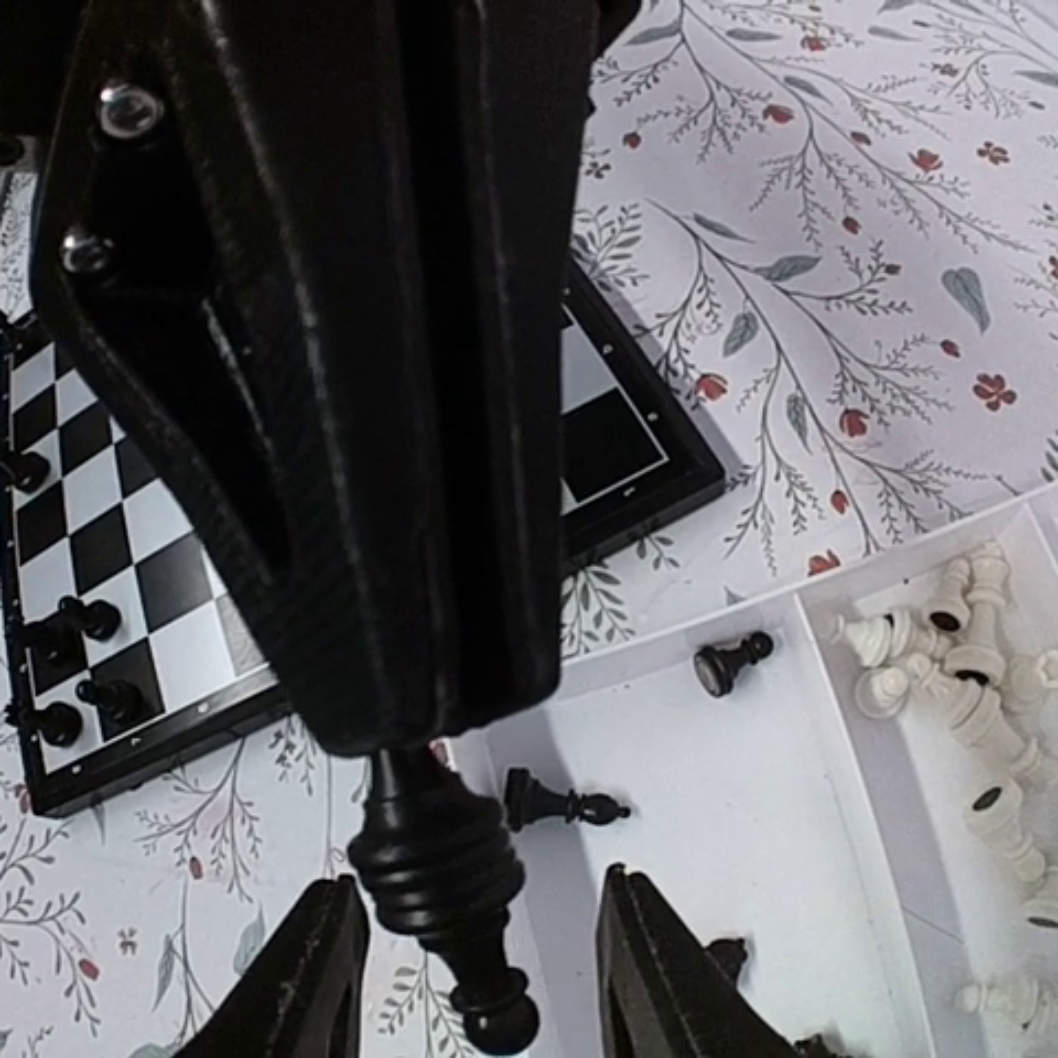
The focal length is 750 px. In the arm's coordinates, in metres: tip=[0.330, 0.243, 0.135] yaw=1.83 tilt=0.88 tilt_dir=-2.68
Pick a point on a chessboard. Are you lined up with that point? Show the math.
Chessboard: at (117, 704)
Going straight down, the gripper lands at: (476, 908)
Gap right in the picture ~ -0.157 m
Gap up in the picture ~ 0.053 m
Picture right, in the arm's axes = (cos(yaw), sin(yaw)) = (cos(1.83), sin(1.83)) = (-0.256, 0.967)
Picture up, in the arm's axes = (-sin(yaw), cos(yaw)) = (-0.967, -0.256)
Move = gap right * picture right + gap up * picture up = -0.157 * (-0.256, 0.967) + 0.053 * (-0.967, -0.256) = (-0.011, -0.165) m
Goal = tip + move = (0.330, 0.243) + (-0.011, -0.165) = (0.319, 0.078) m
Distance to move = sqrt((-0.011)**2 + (-0.165)**2) = 0.165 m
Lined up (within 0.02 m)? 0.165 >= 0.02, so no
